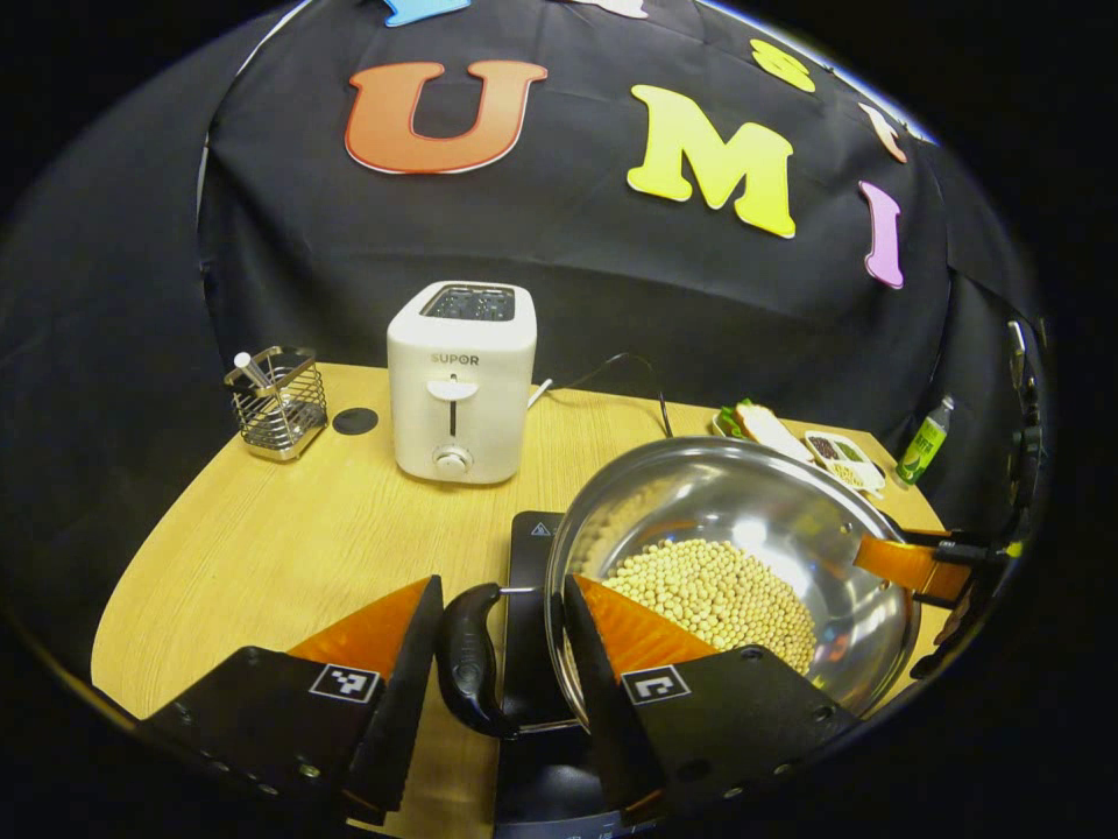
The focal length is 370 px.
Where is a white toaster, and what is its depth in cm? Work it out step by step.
Location: (462, 330)
Edges: (390, 382), (530, 382)
Apparent size = 530 − 390 = 140 px
True size ≈ 10.5 cm
Depth = focal length × true size ÷ apparent size = 370 × 10.5 ÷ 140 = 27.8 cm
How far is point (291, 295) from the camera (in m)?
0.480
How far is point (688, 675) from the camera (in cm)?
6.0
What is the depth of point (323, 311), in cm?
50.5
